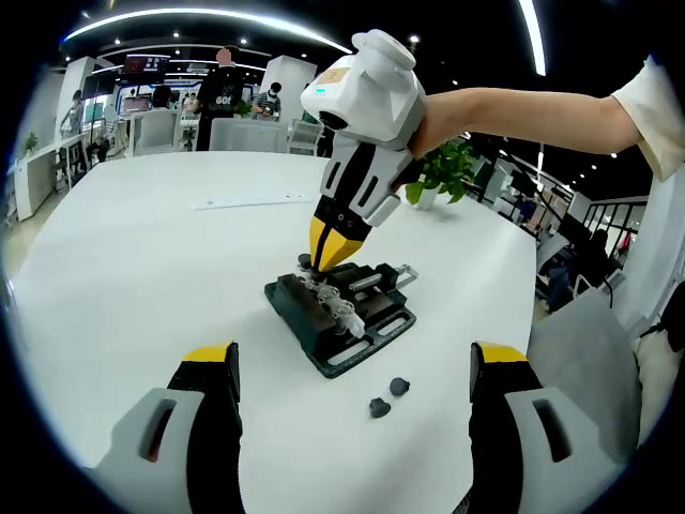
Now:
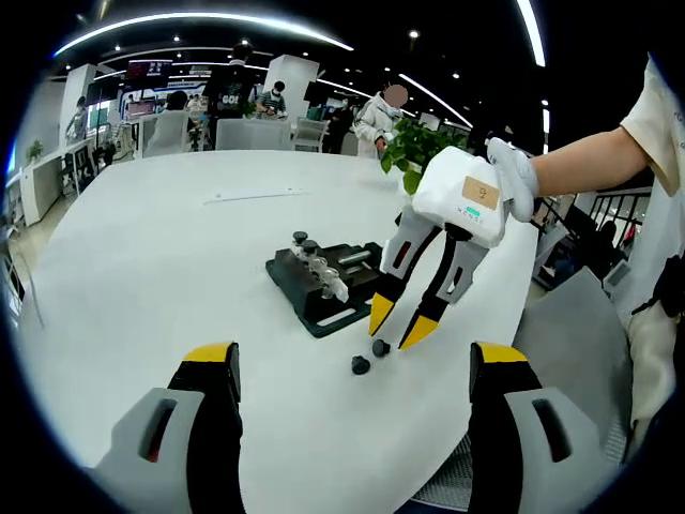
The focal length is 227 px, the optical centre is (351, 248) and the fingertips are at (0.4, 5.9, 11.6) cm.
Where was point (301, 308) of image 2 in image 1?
[310, 346]
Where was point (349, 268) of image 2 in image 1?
[359, 293]
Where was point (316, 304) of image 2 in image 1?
[327, 341]
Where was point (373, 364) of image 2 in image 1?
[392, 405]
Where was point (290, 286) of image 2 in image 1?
[296, 318]
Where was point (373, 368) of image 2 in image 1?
[392, 409]
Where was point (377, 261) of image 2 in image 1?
[389, 285]
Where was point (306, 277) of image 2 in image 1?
[316, 310]
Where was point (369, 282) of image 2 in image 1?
[383, 310]
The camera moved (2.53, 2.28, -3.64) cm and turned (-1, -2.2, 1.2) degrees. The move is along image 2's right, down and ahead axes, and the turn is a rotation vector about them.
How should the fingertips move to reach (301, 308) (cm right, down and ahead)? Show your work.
Same point in image 1: (310, 346)
Lens distortion: too large to triangulate
Depth by eye ≈ 23.5 cm
Right of the camera ≈ -5.4 cm
Down from the camera ≈ 6.6 cm
Offset = (right, down, depth) − fingertips = (-5.4, 6.6, 23.5) − (0.4, 5.9, 11.6) = (-5.8, 0.7, 11.9) cm
Would closing now pinch that exact spot? no
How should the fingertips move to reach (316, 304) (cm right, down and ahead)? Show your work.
Same point in image 1: (327, 341)
Lens distortion: too large to triangulate
Depth by eye ≈ 23.6 cm
Right of the camera ≈ -3.8 cm
Down from the camera ≈ 6.0 cm
Offset = (right, down, depth) − fingertips = (-3.8, 6.0, 23.6) − (0.4, 5.9, 11.6) = (-4.2, 0.1, 12.0) cm
Would closing now pinch that exact spot? no
